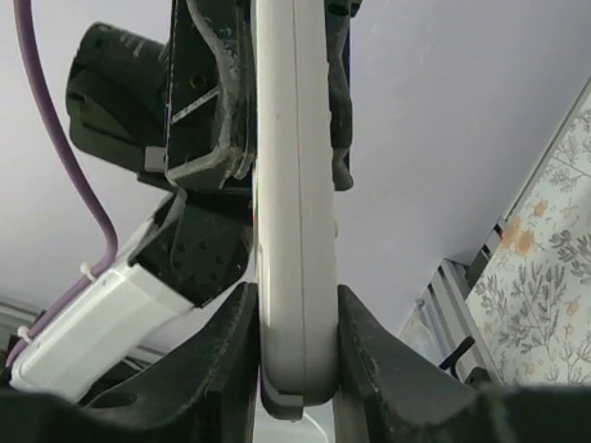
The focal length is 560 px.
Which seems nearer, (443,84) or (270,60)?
(270,60)

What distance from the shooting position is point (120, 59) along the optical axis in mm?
283

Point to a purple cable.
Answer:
(35, 68)

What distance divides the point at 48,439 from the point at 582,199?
1.784 feet

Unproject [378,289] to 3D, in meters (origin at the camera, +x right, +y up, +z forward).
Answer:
(0.115, -0.095, 0.774)

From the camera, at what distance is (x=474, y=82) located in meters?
0.647

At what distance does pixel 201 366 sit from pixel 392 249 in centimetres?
67.5

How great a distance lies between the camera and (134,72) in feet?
0.930

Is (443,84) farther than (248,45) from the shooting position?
Yes

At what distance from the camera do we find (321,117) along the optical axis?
12.4cm

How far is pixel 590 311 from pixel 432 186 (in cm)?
29.5

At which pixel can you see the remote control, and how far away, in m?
(299,260), 0.115 m

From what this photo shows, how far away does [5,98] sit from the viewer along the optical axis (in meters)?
0.668

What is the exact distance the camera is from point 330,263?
0.116 metres

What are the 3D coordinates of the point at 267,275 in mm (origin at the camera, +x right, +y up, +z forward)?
(-6, -11, 115)

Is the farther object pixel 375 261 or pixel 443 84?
pixel 375 261

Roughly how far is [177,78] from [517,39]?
0.533 meters

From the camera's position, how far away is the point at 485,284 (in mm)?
620

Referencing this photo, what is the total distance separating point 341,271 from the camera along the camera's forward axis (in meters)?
0.764
